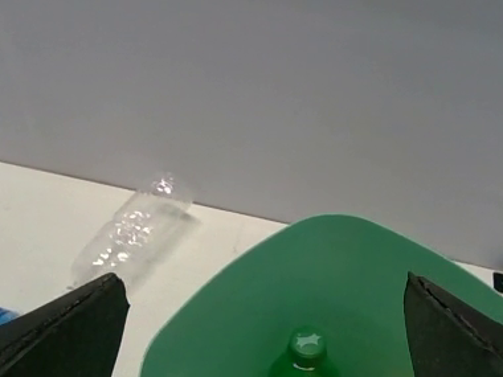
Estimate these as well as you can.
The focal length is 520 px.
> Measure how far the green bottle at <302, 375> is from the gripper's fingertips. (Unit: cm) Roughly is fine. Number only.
28
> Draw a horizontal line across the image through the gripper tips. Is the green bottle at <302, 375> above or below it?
below
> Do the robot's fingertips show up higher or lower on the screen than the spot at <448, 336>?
higher
